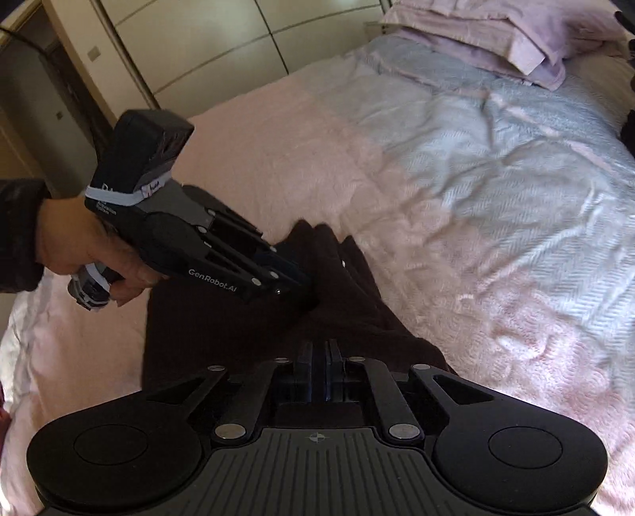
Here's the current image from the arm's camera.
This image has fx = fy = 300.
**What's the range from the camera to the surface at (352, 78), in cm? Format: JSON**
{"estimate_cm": 64.5}

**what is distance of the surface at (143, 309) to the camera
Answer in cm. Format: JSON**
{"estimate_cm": 33.3}

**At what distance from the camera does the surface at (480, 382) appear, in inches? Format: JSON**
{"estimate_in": 6.5}

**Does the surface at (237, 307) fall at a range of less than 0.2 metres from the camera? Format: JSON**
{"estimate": false}

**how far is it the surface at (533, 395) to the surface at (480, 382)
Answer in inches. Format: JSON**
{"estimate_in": 1.6}

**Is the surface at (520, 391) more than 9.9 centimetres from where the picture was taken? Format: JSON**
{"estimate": true}

